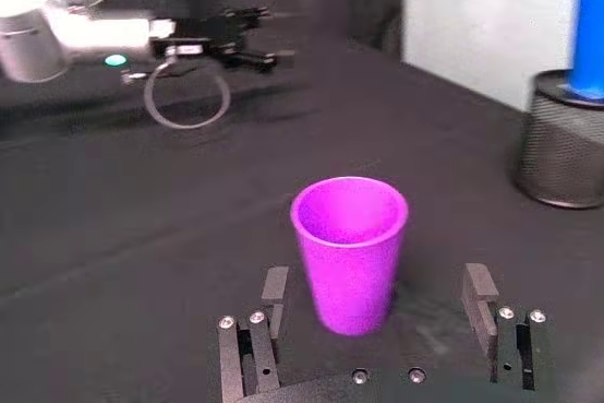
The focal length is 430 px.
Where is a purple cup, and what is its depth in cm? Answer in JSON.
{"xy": [349, 253], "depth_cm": 21.2}
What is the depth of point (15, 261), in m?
0.327
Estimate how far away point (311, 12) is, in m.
0.986
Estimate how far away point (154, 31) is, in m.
0.445
